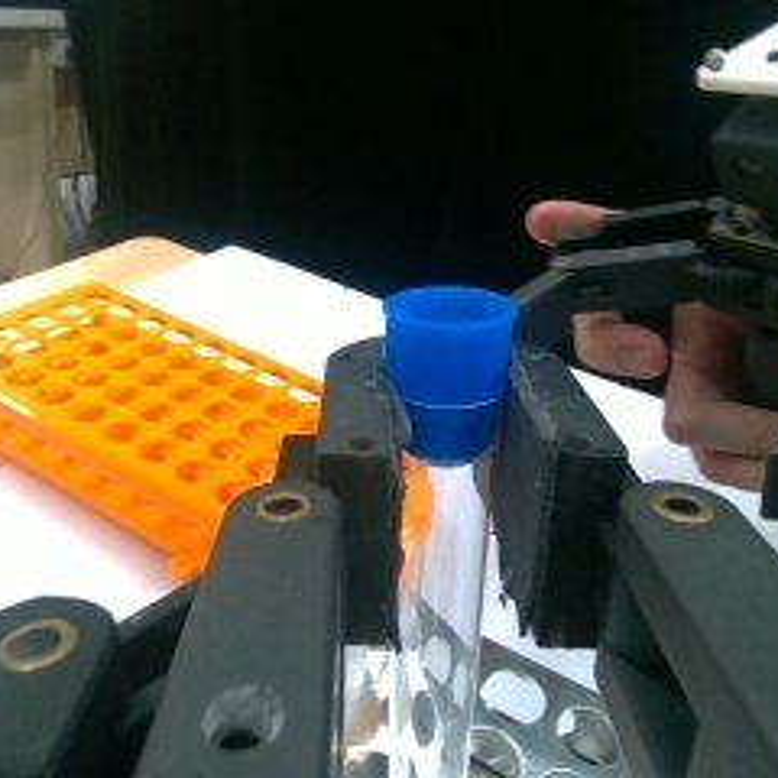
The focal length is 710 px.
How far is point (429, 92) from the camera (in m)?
1.122
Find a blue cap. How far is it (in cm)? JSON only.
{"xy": [465, 358], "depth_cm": 9.5}
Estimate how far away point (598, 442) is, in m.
0.081
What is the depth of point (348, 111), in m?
1.224
